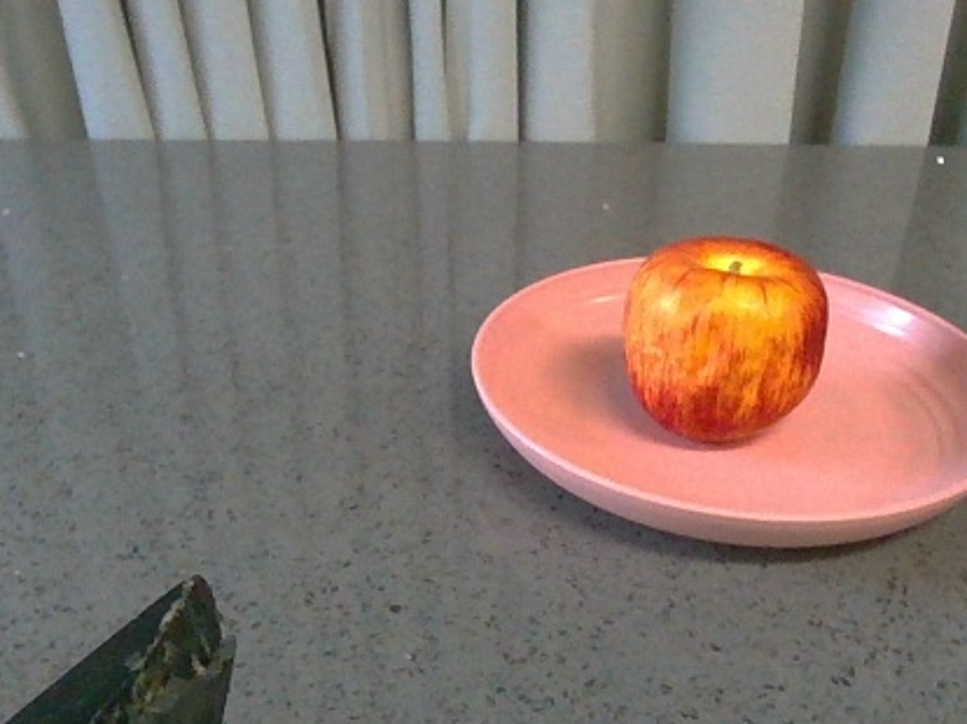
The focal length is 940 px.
If this photo were flipped left to right, which half would the round red-and-yellow streaked apple appear in, left or right?
[A] right
[B] left

B

If the gripper's lateral error is its position minus the round red-and-yellow streaked apple's, with leftward positive in the camera view, is that error positive or negative?
[A] negative
[B] positive

B

